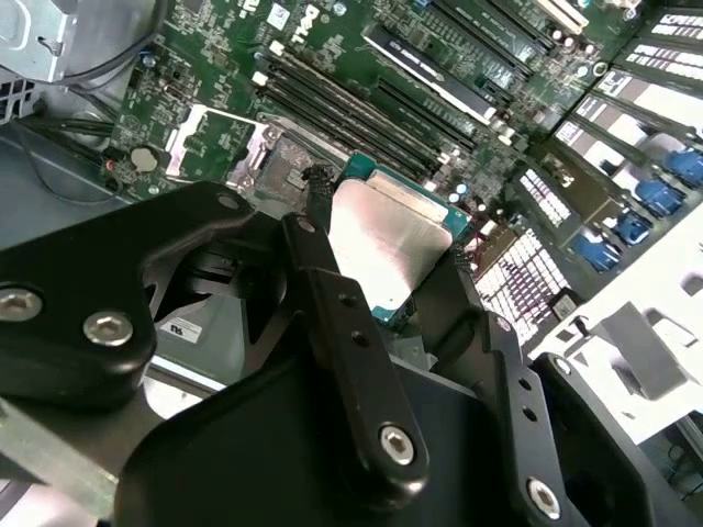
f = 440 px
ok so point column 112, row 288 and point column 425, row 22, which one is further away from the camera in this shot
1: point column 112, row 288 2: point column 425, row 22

2

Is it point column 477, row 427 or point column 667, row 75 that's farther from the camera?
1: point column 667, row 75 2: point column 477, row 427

1

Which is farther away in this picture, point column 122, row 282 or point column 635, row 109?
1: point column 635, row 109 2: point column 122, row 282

1

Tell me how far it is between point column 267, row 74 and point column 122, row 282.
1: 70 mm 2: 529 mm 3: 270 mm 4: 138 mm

3

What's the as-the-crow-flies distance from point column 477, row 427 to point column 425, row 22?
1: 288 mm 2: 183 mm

1

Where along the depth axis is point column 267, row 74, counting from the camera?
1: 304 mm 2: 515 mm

1

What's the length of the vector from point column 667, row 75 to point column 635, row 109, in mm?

22 mm.

